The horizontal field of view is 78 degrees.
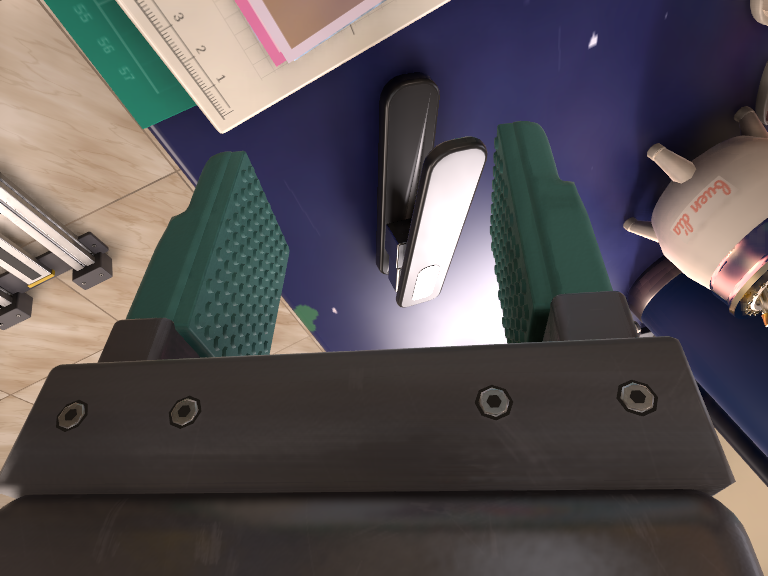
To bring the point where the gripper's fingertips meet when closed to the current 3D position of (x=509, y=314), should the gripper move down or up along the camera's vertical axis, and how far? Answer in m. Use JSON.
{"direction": "down", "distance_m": 0.031}

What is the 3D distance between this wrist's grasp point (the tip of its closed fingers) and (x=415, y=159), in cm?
10.3

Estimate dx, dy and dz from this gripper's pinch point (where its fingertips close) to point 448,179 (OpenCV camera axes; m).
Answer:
(0.026, -0.017, 0.055)

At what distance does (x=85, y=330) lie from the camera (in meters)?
1.220

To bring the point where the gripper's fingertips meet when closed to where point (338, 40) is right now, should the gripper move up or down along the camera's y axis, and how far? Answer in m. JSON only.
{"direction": "up", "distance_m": 0.056}

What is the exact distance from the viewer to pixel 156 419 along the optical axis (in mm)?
68

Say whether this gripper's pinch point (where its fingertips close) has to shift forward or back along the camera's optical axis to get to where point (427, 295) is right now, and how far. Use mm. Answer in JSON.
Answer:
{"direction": "forward", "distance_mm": 129}

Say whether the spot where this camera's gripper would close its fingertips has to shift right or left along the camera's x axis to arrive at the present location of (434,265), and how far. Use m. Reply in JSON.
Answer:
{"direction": "right", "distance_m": 0.026}

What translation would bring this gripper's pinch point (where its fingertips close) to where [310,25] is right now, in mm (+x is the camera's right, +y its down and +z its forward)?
(-21, -56, 17)

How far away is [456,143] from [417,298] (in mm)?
103

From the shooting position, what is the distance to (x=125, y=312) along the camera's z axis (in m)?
1.226

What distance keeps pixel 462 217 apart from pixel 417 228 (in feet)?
0.070

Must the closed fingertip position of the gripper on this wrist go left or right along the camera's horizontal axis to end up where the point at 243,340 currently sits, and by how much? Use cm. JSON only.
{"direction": "left", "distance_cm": 3.1}

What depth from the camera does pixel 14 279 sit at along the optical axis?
1.031 metres

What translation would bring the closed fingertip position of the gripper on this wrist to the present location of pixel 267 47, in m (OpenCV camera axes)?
(-0.034, -0.049, 0.018)

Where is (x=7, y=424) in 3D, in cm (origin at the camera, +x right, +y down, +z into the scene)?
(-107.4, 38.9, 136.0)

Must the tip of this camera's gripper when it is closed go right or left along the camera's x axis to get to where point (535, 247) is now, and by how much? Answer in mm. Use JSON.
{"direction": "right", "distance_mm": 29}

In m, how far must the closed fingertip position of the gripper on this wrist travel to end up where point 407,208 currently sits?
0.119

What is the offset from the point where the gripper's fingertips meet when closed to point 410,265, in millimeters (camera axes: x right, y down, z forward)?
(14, 14, 98)
